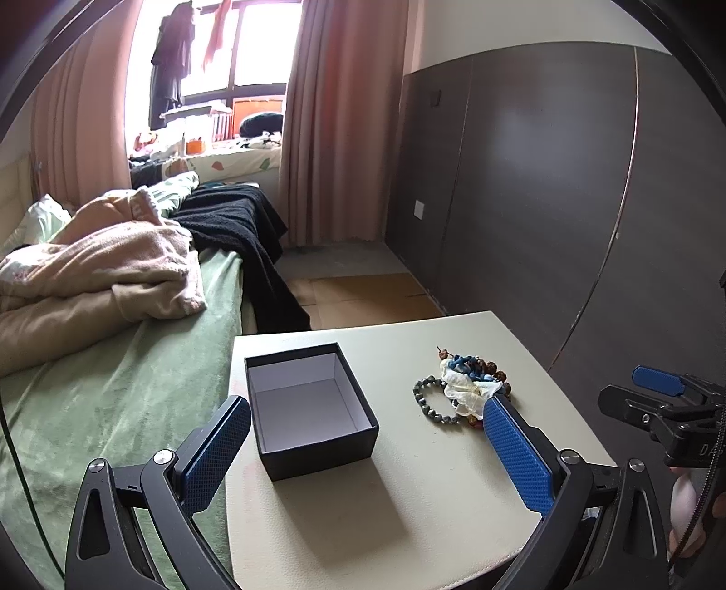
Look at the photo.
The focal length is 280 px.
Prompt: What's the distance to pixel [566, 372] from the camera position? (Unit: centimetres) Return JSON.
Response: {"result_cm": 62.6}

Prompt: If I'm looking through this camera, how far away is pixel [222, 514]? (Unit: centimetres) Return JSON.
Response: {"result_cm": 18.2}

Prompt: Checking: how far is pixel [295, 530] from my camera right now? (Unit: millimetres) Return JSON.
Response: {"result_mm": 181}

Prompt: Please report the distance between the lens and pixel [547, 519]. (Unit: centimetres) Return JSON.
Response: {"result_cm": 4.1}

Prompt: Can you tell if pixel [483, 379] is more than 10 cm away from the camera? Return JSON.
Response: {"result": true}

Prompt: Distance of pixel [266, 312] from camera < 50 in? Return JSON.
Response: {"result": true}

